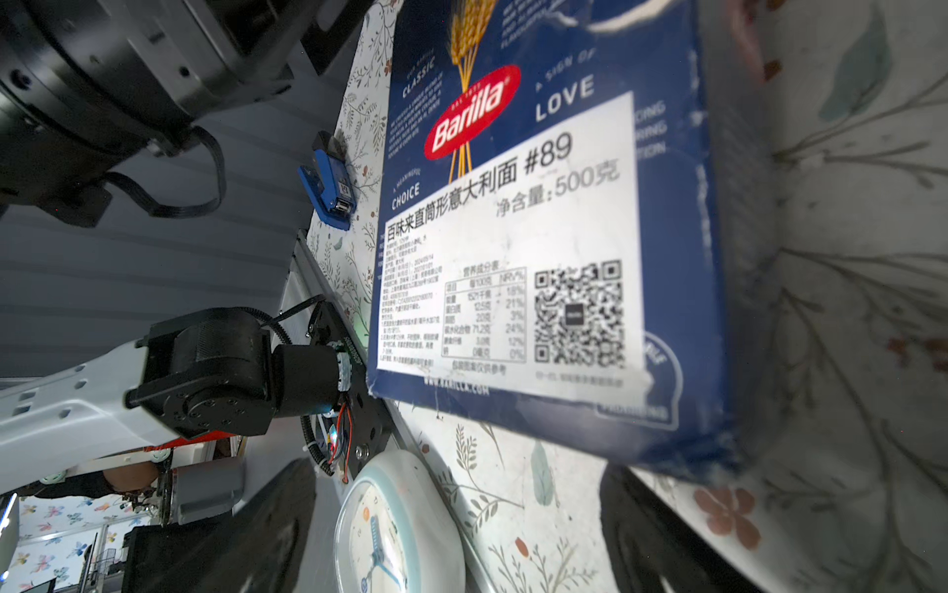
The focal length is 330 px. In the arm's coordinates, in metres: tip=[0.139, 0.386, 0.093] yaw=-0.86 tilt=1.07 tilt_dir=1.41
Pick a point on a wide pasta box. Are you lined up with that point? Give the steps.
Wide pasta box: at (577, 285)
Going straight down, the gripper lands at: (471, 474)
Gap right in the picture ≈ 0.040 m
Gap up in the picture ≈ 0.046 m
Picture right, in the arm's axes = (cos(yaw), sin(yaw)) = (cos(-0.86), sin(-0.86)) = (0.652, -0.758)
Picture up, in the arm's axes = (-sin(yaw), cos(yaw)) = (0.758, 0.652)
Move = gap right × picture right + gap up × picture up = 0.040 × (0.652, -0.758) + 0.046 × (0.758, 0.652) = (0.061, 0.000) m
Goal = tip + move = (0.139, 0.386) + (0.061, 0.000) = (0.200, 0.386) m
Length of the move = √(0.061² + 0.000²) = 0.061 m
Lined up (within 0.02 m)? 0.061 ≥ 0.02, so no
